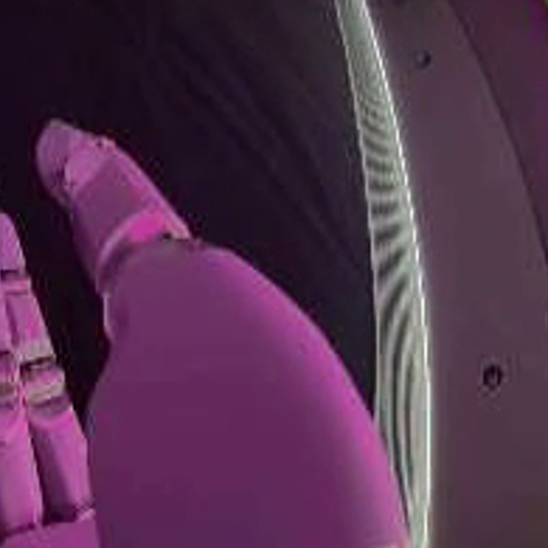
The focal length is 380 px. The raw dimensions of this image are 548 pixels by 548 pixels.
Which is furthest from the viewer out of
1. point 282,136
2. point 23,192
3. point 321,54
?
point 321,54

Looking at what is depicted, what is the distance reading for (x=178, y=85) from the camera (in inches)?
37.62

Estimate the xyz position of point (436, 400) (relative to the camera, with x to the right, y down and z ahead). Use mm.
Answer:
(689, 386, 1537)

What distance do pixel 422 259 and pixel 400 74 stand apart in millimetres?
899

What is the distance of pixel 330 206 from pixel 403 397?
25.98 inches

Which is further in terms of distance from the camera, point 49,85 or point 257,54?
point 257,54

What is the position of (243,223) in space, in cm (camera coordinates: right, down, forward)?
(-8.2, -11.0, 105.4)

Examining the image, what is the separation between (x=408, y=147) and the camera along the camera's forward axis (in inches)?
77.99

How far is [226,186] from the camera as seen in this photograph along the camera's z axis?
102.5 cm

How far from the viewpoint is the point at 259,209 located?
113.6 cm

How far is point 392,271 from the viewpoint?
1745 mm

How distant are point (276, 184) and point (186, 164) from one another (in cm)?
40.4

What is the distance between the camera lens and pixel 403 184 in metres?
1.920

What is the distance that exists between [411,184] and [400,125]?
0.304 meters

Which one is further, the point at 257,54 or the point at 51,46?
the point at 257,54

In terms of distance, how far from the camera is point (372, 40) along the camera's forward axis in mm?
2351

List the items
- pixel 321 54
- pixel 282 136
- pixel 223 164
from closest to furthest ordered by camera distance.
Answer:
pixel 223 164 → pixel 282 136 → pixel 321 54

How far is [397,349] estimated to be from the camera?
1.600 meters

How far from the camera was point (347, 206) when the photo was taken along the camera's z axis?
1694 mm

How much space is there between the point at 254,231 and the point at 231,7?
0.738 metres

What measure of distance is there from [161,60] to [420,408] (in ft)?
4.462

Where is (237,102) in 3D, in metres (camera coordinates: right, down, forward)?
(-0.094, -0.428, 1.169)
